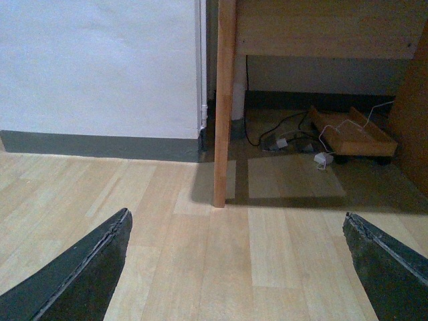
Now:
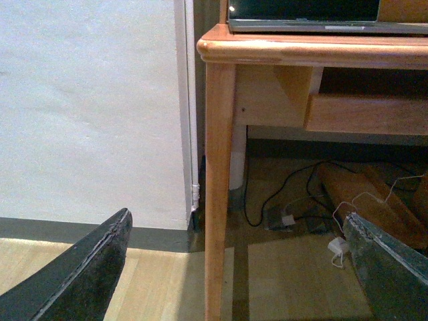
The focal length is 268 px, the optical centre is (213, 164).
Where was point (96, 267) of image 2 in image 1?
on the gripper
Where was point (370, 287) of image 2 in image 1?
on the gripper
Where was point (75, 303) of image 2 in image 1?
on the gripper
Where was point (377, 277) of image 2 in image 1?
on the gripper
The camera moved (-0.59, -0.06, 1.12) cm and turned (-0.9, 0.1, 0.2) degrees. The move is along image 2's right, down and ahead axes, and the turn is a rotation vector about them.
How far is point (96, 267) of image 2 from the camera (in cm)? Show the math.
Match in image 1: it moves with the camera, so can't triangulate
Estimated depth ≈ 7.6 cm
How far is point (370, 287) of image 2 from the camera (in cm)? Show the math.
Match in image 1: it moves with the camera, so can't triangulate
Estimated depth ≈ 8.6 cm
